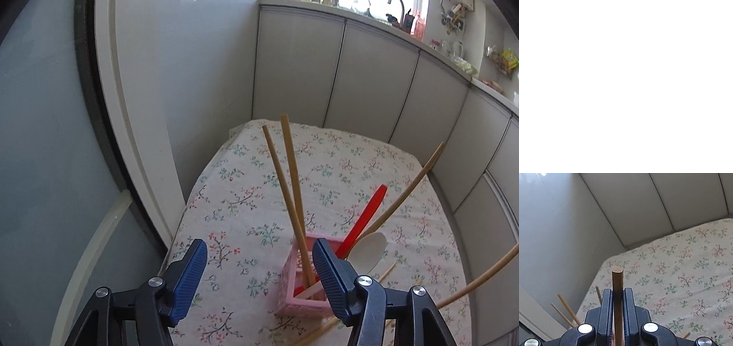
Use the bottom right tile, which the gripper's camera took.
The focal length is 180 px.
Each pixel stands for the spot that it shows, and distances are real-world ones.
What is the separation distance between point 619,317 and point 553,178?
0.90 meters

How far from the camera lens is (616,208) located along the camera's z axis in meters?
1.14

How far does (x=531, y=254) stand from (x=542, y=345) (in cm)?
63.5

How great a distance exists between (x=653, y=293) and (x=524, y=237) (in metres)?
0.52

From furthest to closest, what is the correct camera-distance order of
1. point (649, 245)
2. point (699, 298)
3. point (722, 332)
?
point (649, 245), point (699, 298), point (722, 332)

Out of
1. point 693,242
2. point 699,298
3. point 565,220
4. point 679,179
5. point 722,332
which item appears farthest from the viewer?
point 679,179

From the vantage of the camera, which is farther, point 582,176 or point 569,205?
point 582,176

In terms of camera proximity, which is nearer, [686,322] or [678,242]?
[686,322]

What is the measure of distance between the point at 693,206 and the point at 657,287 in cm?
72.2

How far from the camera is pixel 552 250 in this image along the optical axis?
71.6cm

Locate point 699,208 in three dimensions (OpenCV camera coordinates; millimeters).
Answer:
(476, -320, 1022)

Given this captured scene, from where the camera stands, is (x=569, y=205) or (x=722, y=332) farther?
(x=569, y=205)

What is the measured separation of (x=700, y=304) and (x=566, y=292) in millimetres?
552

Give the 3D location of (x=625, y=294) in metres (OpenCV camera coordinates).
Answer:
(0.000, 0.024, 0.117)

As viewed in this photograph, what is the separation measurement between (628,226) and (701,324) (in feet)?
3.12

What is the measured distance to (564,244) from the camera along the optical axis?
2.584 ft

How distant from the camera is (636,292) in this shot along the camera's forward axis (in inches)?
22.24

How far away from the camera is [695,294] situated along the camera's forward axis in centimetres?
44.7

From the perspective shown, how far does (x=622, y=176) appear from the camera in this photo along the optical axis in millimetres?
989

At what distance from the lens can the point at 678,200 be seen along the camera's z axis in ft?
3.35

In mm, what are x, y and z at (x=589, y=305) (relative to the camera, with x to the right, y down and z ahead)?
(-127, 163, 597)

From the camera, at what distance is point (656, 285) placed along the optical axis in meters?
0.55

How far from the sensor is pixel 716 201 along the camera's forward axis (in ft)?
3.15
